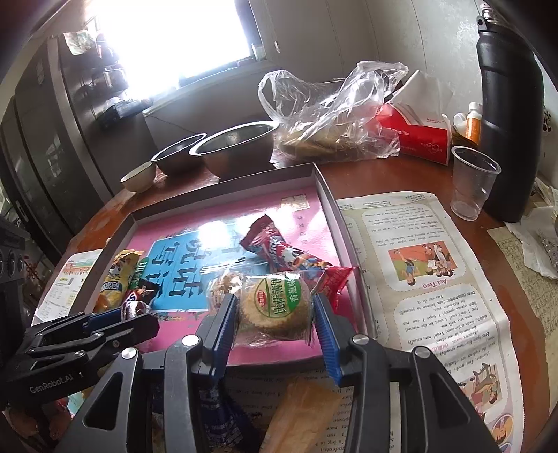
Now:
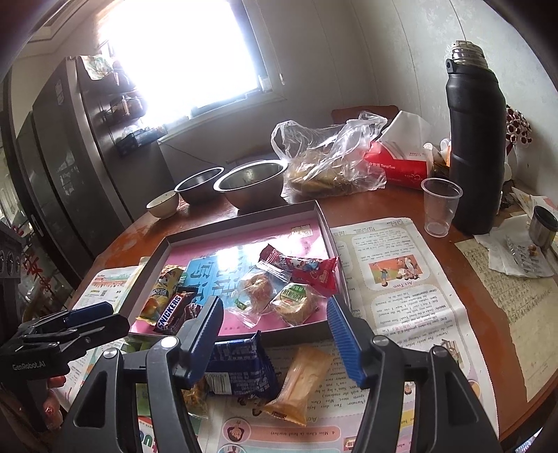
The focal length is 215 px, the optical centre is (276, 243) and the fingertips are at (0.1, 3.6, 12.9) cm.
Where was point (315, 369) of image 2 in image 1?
[312, 422]
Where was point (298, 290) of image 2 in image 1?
[289, 286]
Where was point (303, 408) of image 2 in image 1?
out of view
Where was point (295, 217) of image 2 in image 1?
[287, 185]
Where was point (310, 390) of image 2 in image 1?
[305, 451]
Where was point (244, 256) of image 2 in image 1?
[218, 235]
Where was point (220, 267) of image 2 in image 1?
[187, 251]
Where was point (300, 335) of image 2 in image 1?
[291, 367]
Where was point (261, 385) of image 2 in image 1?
[230, 440]
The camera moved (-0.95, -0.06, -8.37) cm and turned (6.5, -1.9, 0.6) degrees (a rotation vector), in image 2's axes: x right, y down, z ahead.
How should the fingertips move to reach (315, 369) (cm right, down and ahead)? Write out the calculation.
Match in image 1: (312, 422)
Lens distortion: too large to triangulate
Depth ≈ 15.7 cm
Right of the camera ≈ 3.3 cm
Down from the camera ≈ 10.7 cm
Offset = (right, down, depth) - fingertips = (3.3, 10.7, 15.7) - (0.1, 3.6, 12.9) = (3.2, 7.1, 2.8) cm
Between the fingers? no
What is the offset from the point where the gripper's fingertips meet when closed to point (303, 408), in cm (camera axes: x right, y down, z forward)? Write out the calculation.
Match in image 1: out of view, so can't triangulate
Depth ≈ 13.0 cm
Right of the camera ≈ 2.1 cm
Down from the camera ≈ 12.9 cm
Offset = (right, down, depth) - fingertips = (2.1, 12.9, 13.0) - (0.1, 3.6, 12.9) = (2.0, 9.3, 0.1) cm
Between the fingers? no
